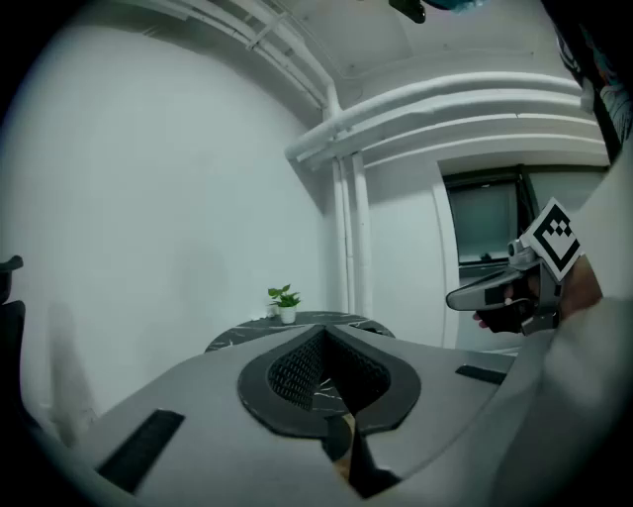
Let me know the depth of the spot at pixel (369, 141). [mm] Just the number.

947

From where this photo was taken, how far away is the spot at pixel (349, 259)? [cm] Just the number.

111.2

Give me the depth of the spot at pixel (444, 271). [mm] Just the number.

872

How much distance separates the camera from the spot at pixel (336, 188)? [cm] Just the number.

118.4

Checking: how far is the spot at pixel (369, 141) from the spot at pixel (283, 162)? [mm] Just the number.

706

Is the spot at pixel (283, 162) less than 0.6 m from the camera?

no

